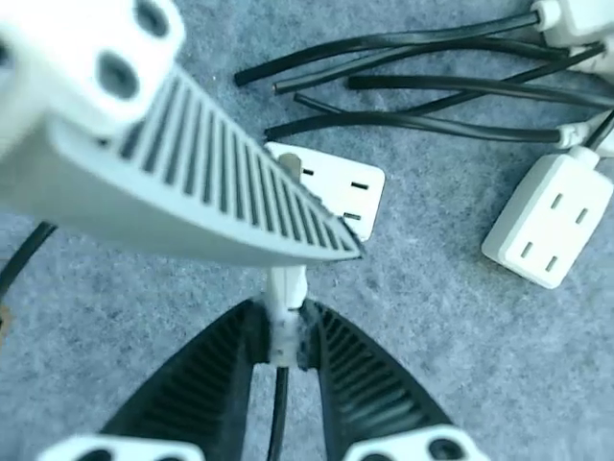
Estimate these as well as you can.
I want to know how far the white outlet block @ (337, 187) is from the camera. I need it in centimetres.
17.1 cm

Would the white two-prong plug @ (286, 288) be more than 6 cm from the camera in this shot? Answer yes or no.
yes

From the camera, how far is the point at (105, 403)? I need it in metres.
0.182 m

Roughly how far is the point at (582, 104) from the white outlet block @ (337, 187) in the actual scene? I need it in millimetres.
112 mm

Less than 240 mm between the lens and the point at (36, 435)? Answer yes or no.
yes

